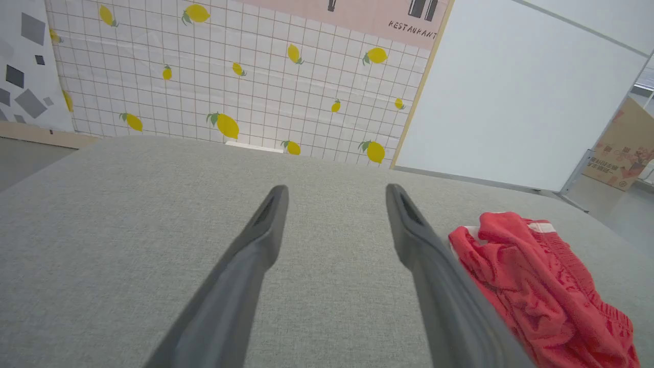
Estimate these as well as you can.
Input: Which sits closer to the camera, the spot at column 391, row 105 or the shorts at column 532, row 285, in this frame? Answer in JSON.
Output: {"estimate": "shorts at column 532, row 285"}
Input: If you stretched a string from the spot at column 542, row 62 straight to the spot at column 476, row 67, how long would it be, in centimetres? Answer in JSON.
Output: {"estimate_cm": 30.2}
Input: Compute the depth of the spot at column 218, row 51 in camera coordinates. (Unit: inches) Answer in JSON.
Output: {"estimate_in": 32.3}
